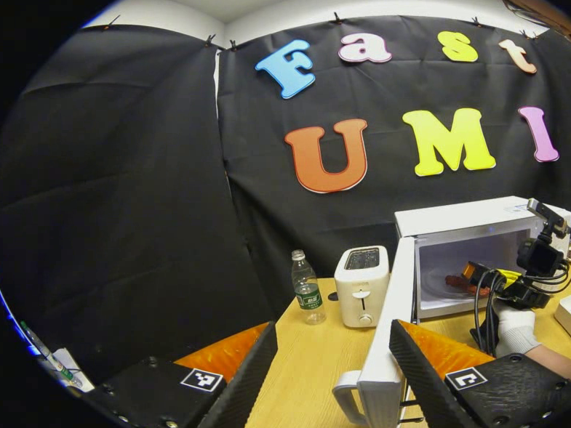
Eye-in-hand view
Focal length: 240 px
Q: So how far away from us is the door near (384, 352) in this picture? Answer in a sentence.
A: Along the camera's viewing axis, the door near (384, 352) is 12.4 cm out.
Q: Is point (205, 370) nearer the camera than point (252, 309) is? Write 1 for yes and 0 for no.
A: 1
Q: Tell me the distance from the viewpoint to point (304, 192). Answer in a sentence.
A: The camera sees point (304, 192) at a depth of 84.3 cm.
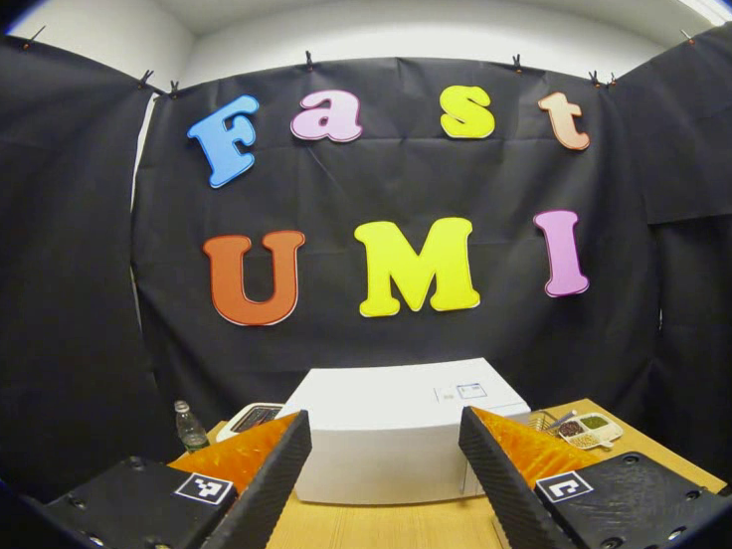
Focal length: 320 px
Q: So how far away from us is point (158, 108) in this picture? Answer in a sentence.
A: Along the camera's viewing axis, point (158, 108) is 82.9 cm out.
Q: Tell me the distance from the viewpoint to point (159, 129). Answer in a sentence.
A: The camera sees point (159, 129) at a depth of 83.7 cm.
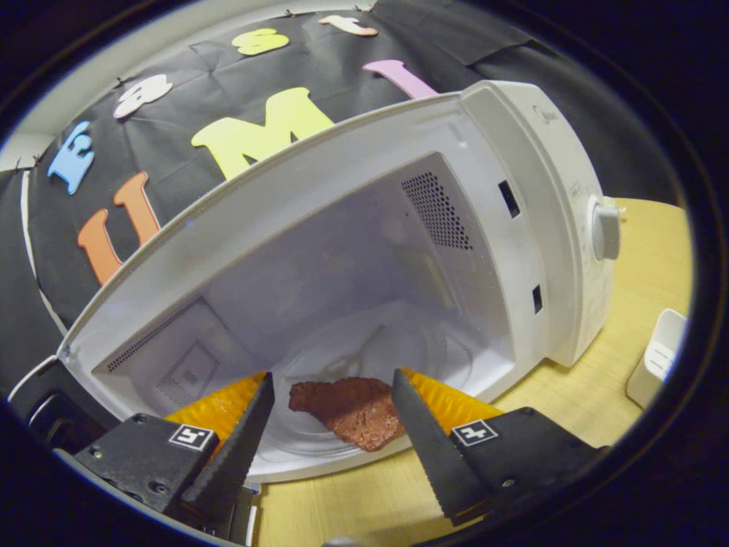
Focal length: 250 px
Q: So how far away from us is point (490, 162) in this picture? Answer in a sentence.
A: Along the camera's viewing axis, point (490, 162) is 10.7 cm out.
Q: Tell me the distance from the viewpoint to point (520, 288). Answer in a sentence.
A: The camera sees point (520, 288) at a depth of 14.1 cm.
